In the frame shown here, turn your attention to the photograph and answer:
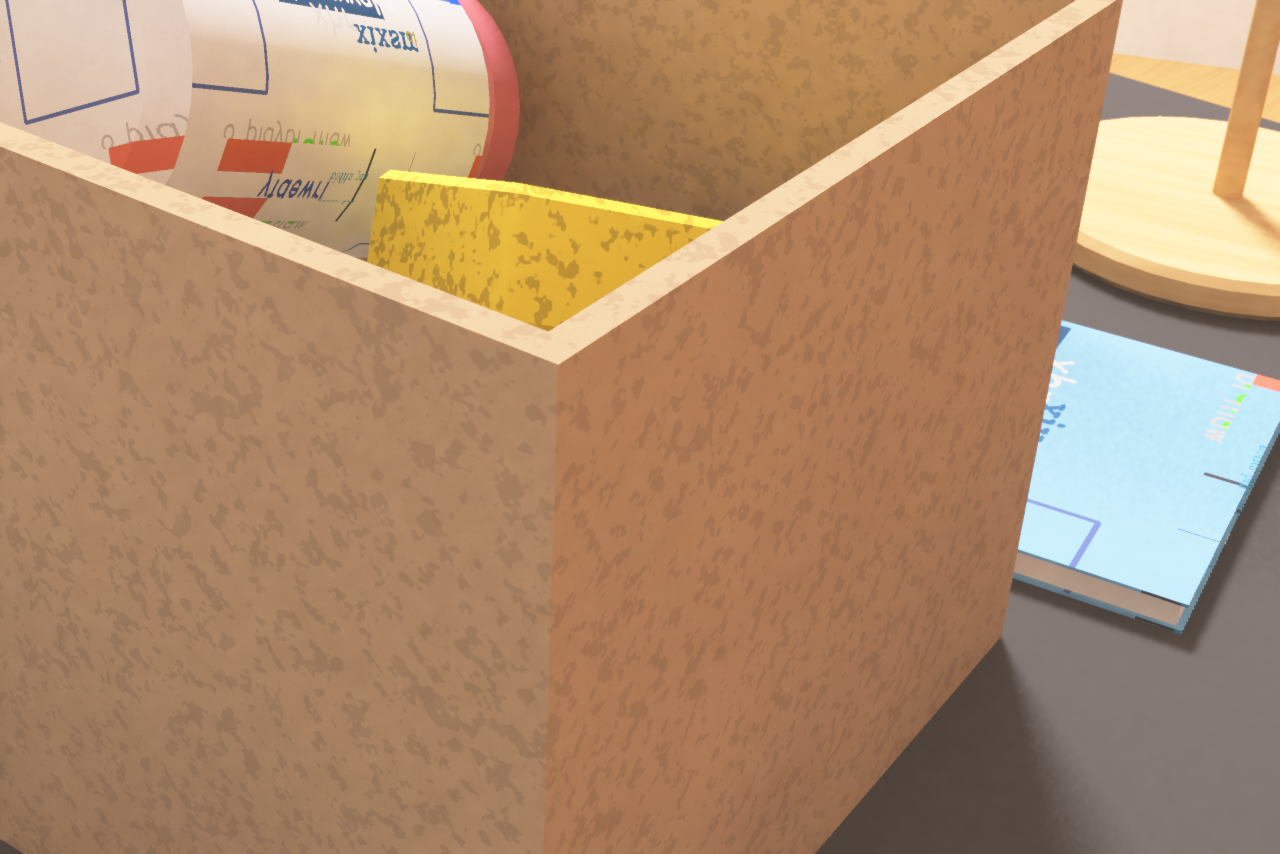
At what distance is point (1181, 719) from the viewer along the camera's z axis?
45.5cm

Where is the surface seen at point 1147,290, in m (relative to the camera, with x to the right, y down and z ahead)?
(0.175, -0.047, 0.643)

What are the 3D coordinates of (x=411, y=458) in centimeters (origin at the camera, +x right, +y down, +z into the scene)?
(-3.3, 0.5, 27.2)

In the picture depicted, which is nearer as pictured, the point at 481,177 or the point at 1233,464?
the point at 481,177

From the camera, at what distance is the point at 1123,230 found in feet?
2.167

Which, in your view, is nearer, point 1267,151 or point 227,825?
point 227,825

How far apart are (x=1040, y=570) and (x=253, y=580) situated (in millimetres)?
256

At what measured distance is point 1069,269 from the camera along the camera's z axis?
1.388 feet

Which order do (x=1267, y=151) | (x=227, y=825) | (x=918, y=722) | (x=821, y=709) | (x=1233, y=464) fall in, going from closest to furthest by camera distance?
(x=227, y=825) → (x=821, y=709) → (x=918, y=722) → (x=1233, y=464) → (x=1267, y=151)

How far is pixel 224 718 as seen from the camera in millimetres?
330

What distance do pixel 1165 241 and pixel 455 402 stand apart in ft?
1.476

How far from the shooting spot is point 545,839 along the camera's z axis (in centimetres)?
29.3

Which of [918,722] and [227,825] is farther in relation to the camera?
[918,722]

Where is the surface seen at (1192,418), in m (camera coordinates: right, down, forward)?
(0.166, -0.003, 0.560)

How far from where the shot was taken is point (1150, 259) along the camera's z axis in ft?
2.105

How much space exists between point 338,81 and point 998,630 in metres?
0.217

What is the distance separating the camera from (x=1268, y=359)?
24.17 inches

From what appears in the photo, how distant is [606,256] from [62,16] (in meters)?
0.113

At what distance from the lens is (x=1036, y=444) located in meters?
0.448

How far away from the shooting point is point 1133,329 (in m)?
0.627

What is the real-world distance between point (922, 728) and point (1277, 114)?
281.5cm

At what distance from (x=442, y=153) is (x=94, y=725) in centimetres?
14.9

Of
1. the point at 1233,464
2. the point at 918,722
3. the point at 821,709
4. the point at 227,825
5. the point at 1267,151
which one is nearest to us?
the point at 227,825
